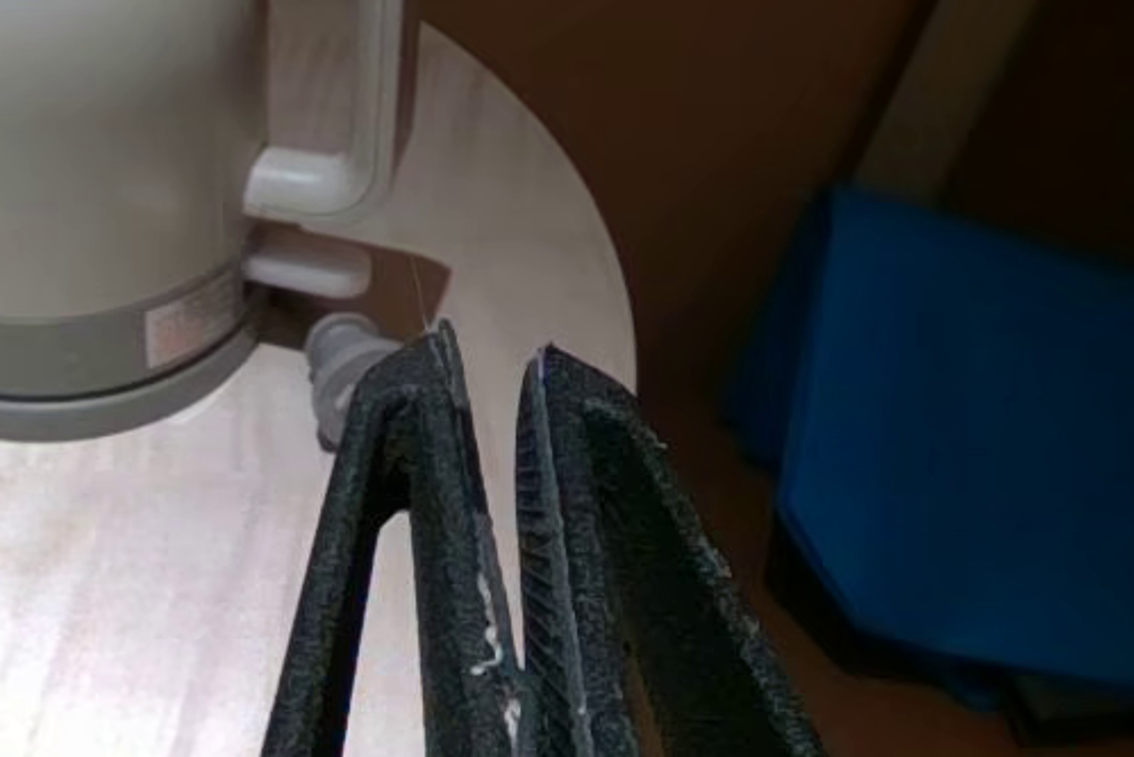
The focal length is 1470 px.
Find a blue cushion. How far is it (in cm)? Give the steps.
Pixel: (1037, 412)
Opposite edges: (969, 659), (1086, 262)
Size in the image = √((1086 - 969)² + (659 - 262)²) = 414 px
Real size ≈ 22.3 cm
Depth = focal length × real size / size in the image = 1470 × 22.3 / 414 = 79.2 cm
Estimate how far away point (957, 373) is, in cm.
75.4
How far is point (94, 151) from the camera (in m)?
0.39
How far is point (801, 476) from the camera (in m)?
0.74
